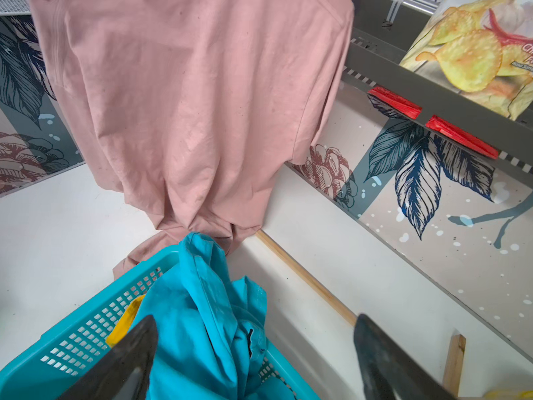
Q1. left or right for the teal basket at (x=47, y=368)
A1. Left.

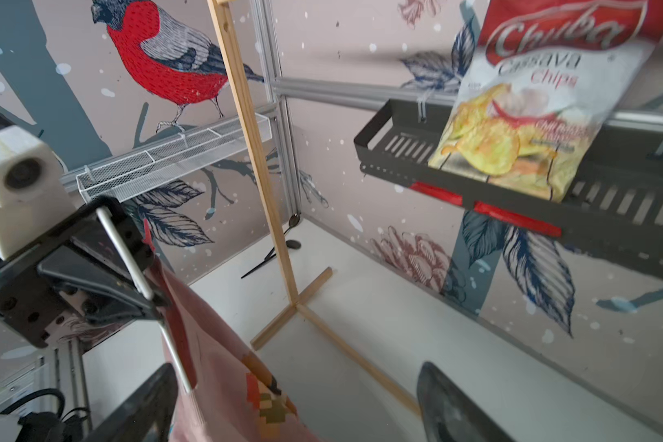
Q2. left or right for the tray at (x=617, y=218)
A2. Right.

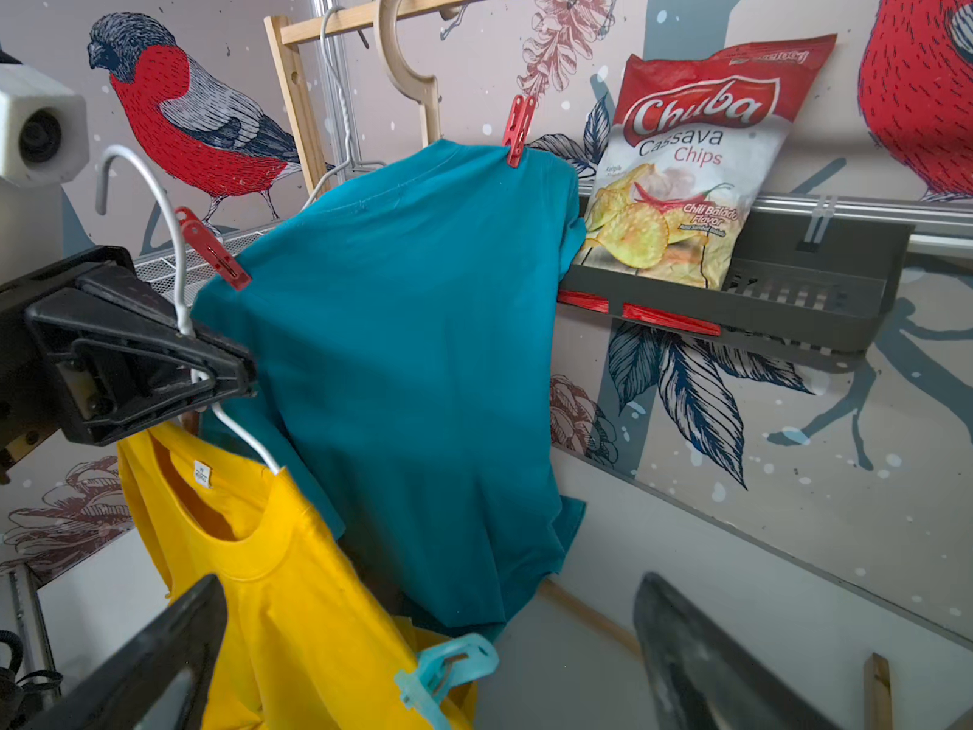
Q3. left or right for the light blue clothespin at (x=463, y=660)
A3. Right.

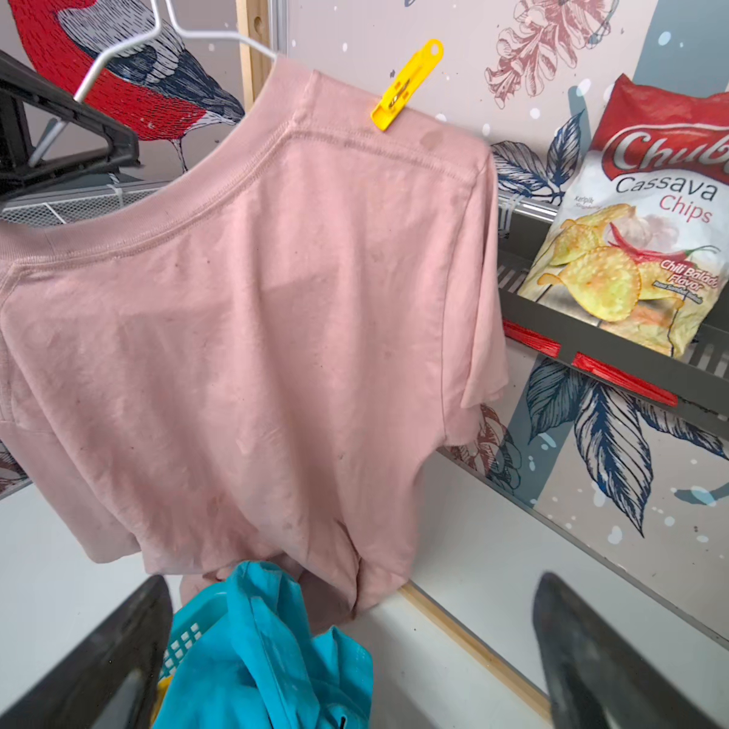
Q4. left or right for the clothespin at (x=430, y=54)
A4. Right.

